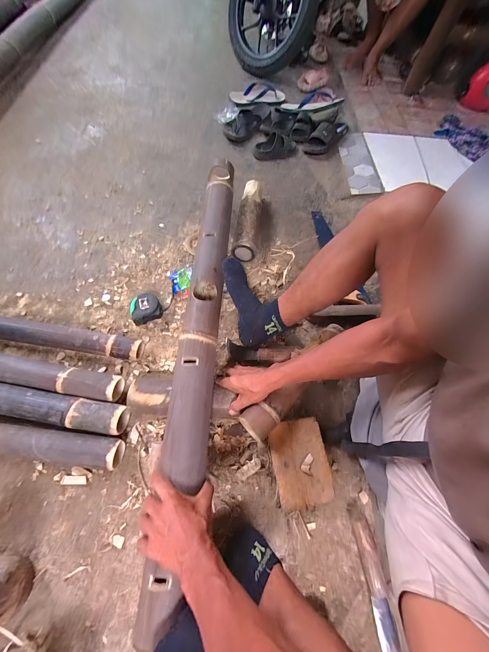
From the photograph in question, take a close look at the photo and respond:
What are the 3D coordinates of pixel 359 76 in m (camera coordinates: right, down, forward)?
(0.598, -1.293, 1.248)

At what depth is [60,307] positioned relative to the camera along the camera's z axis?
718 mm

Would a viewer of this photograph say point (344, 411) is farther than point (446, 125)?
No

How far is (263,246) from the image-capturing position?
2.785 ft

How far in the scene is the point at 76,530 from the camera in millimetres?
508

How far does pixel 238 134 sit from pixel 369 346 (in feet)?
4.050

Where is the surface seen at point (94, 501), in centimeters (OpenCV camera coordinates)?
(-30.2, 35.3, 52.8)

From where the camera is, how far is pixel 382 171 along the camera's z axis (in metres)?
1.024

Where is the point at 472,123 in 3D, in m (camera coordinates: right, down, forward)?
(1.019, -0.904, 1.072)

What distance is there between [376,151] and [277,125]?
0.447 m

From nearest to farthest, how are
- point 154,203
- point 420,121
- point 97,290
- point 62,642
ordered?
1. point 62,642
2. point 97,290
3. point 154,203
4. point 420,121

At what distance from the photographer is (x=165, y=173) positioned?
3.784ft

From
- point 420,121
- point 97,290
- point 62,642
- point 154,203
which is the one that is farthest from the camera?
point 420,121

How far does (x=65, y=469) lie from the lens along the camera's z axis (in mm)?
542

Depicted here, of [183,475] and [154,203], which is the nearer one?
[183,475]

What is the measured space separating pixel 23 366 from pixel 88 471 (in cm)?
28.9

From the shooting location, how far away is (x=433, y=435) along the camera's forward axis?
0.286 metres

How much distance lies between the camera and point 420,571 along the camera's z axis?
0.302m

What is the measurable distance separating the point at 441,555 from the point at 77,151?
1.552 m

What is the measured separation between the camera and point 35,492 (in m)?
0.529

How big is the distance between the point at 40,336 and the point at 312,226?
88.2 centimetres

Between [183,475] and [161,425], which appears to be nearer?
[183,475]

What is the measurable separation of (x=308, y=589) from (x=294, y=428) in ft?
0.958
